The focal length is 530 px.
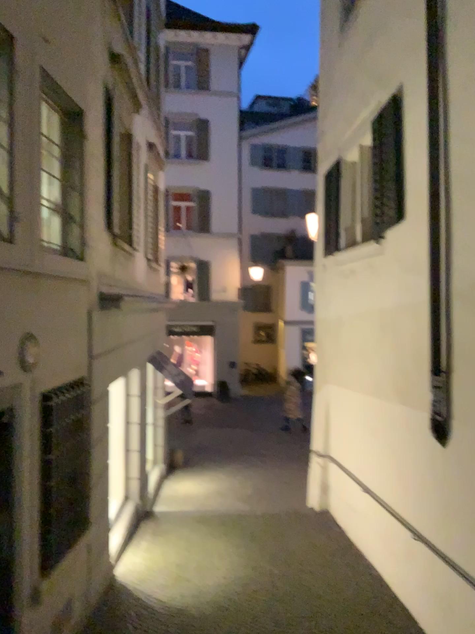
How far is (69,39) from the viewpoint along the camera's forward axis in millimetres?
4348

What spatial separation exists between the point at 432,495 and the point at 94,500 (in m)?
3.04

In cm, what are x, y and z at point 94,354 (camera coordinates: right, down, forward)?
(-132, 41, 489)

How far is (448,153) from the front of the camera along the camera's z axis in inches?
170

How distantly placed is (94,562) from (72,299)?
7.95 ft

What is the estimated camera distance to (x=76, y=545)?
4379mm

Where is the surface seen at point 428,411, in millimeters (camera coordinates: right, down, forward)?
(1685, 888, 4641)

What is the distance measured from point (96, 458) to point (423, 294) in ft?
10.9

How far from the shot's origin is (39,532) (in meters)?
3.78

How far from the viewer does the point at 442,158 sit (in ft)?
14.4

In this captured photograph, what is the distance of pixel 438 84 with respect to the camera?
4430mm

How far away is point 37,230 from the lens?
3.68m

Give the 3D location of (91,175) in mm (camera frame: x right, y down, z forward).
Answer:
(-1350, -1249, 4914)

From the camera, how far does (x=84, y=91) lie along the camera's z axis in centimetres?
473

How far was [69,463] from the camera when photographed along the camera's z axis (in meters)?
4.22
